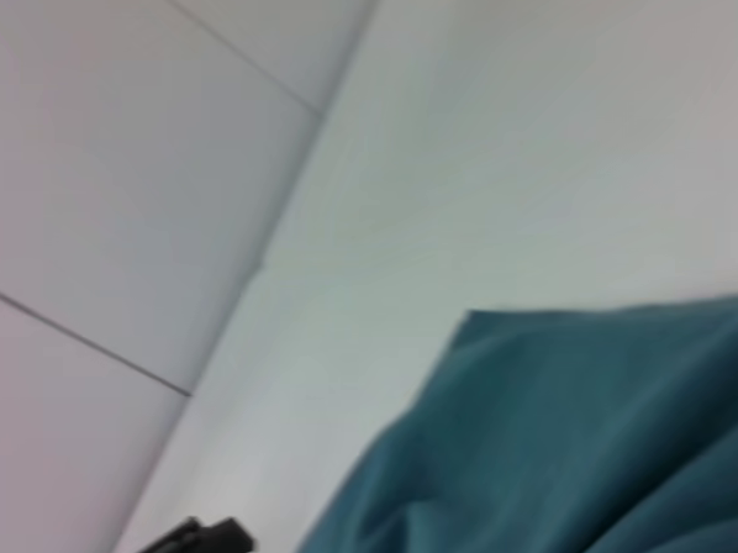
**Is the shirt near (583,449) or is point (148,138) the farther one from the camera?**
My answer is point (148,138).

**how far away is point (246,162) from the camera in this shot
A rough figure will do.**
Estimated at 0.88 m.

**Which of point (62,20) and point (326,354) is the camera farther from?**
Point (62,20) is further.

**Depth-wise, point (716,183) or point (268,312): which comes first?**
Looks like point (716,183).

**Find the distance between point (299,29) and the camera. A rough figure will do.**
That's 0.94 m.

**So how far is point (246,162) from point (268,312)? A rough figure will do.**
That's roughly 0.23 m.

